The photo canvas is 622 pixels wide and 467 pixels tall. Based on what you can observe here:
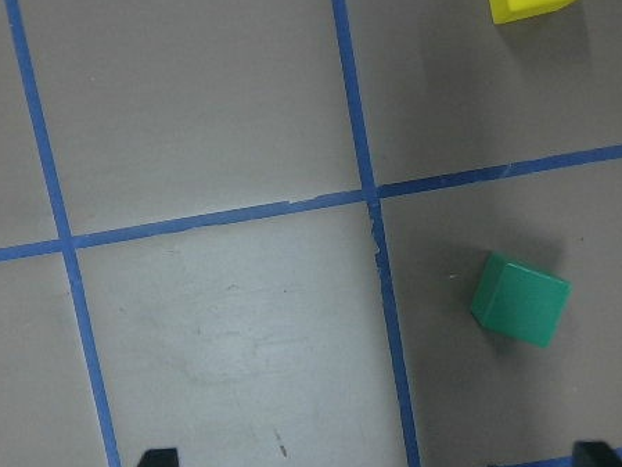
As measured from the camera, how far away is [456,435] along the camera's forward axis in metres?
0.513

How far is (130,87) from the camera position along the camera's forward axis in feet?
1.589

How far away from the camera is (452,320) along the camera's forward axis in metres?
0.500

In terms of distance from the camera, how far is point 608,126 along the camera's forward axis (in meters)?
0.475

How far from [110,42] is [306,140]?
0.163 metres

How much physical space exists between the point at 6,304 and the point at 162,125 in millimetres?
190

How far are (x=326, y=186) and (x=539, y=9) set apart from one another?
19.3cm

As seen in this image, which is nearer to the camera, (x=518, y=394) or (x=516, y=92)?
(x=516, y=92)

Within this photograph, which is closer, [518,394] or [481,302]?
[481,302]

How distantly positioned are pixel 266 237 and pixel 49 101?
193 mm

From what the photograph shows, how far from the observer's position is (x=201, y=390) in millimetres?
515

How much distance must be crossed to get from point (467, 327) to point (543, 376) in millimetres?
72

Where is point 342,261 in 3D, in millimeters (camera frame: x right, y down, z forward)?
(25, 21, 497)

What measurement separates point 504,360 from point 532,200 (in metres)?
0.128

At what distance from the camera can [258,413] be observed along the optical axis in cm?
51.6

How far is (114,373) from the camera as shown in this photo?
1.694ft

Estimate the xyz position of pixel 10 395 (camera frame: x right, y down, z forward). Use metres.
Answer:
(-0.242, 0.131, 0.522)

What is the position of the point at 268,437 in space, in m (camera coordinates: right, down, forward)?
(-0.034, 0.164, 0.519)

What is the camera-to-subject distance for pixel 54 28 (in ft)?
1.575

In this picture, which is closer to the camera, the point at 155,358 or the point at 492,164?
the point at 492,164

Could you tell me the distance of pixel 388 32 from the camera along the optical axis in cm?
47.1
